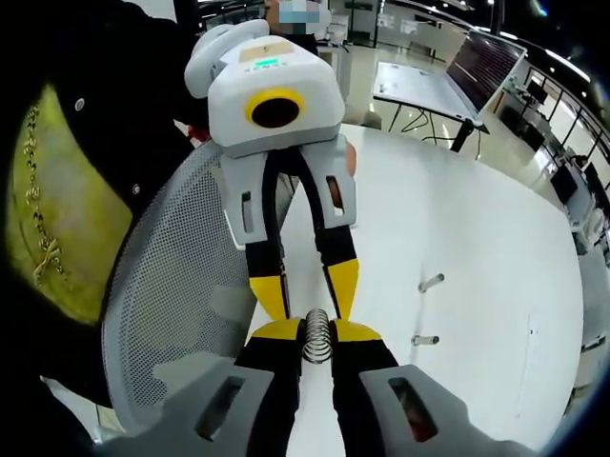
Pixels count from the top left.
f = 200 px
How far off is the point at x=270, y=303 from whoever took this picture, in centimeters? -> 12.6 centimeters
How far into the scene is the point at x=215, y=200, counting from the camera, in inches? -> 10.0 inches
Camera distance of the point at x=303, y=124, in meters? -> 0.097 meters
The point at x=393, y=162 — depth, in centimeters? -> 41.5 centimeters
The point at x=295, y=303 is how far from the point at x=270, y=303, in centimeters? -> 16.1 centimeters
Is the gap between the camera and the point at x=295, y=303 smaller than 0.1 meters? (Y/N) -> N
